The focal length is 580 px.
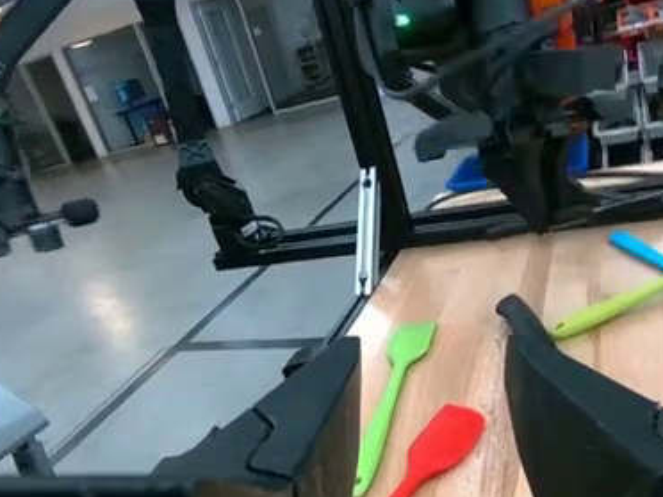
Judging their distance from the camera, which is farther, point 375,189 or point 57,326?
point 57,326

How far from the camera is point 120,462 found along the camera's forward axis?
6.339 ft

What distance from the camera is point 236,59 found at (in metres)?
5.299

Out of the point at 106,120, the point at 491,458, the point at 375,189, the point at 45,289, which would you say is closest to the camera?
the point at 491,458

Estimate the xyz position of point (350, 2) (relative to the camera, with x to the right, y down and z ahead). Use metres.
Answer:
(0.016, -0.194, 0.454)

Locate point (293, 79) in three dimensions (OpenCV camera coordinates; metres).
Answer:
(-0.341, -1.561, 5.363)

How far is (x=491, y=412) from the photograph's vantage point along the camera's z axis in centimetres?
39.1

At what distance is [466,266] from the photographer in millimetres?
610

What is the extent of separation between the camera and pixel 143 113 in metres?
5.280

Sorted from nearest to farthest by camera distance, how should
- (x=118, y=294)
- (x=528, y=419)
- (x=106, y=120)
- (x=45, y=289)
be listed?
(x=528, y=419), (x=118, y=294), (x=45, y=289), (x=106, y=120)

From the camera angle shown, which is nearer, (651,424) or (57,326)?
(651,424)

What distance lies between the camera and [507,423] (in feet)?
1.238

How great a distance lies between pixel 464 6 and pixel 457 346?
0.269m

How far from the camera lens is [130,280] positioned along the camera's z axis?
12.053ft

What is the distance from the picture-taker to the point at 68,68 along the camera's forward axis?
5147 mm

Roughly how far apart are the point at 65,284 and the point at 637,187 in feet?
13.261

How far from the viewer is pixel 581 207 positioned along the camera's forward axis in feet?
1.955

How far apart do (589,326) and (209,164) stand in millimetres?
520

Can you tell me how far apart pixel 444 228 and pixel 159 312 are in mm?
2593

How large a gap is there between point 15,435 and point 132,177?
4.792m

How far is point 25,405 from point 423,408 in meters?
0.751

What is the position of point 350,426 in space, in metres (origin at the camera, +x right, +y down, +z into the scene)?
(0.003, 0.027, 0.087)

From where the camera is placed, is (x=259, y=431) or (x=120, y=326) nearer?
(x=259, y=431)
